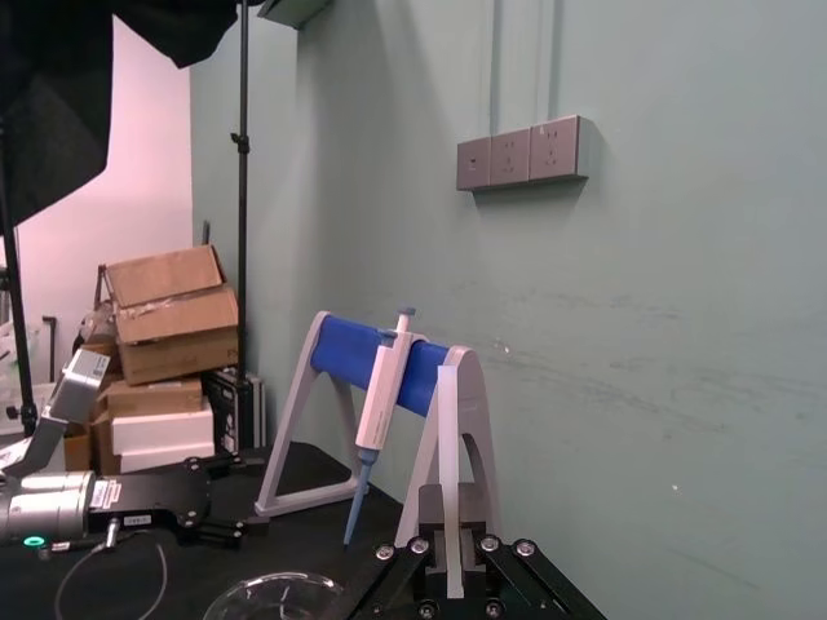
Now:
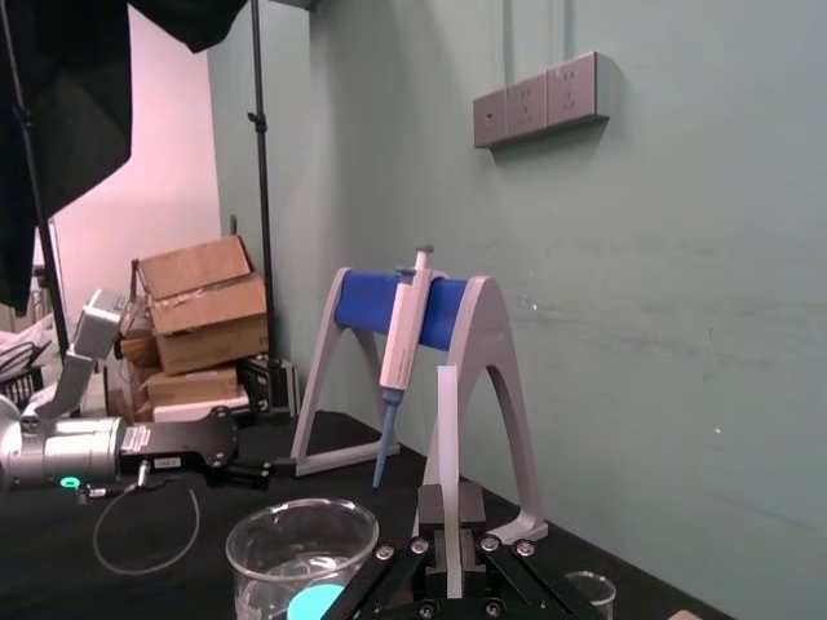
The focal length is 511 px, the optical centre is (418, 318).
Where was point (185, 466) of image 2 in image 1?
[155, 524]
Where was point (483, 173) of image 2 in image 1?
[464, 215]
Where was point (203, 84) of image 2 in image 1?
[183, 86]
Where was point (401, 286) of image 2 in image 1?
[381, 348]
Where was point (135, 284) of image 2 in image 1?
[100, 290]
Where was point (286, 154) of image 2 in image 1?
[265, 168]
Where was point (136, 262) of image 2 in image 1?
[103, 268]
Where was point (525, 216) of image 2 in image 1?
[502, 261]
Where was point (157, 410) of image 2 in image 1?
[116, 421]
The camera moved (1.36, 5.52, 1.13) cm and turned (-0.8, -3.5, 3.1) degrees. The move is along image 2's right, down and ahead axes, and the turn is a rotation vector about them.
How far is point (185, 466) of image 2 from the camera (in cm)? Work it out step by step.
Match in image 1: (155, 524)
Lens distortion: small
With the camera's turn undone = (155, 524) rotated by (0.8, 3.5, -3.1) degrees = (205, 523)
Disparity in y = 523 - 466 = 57 px
Pixels from centre = 523 - 318 = 205 px
Depth = (focal length × move down - pixels from centre × move ahead) / disparity = (511 × 5.52 - 205 × 1.13) / 57 = (2820.72 - 231.65) / 57 = 2589.07 / 57 = 45.4 cm
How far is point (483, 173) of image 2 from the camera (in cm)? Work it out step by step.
Match in image 1: (464, 215)
Lens distortion: small
With the camera's turn undone = (464, 215) rotated by (0.8, 3.5, -3.1) degrees = (490, 204)
Disparity in y = 204 - 173 = 31 px
Pixels from centre = 204 - 318 = -114 px
Depth = (focal length × move down - pixels from centre × move ahead) / disparity = (511 × 5.52 - (-114) × 1.13) / 31 = (2820.72 - (-128.82)) / 31 = 2949.54 / 31 = 95.1 cm
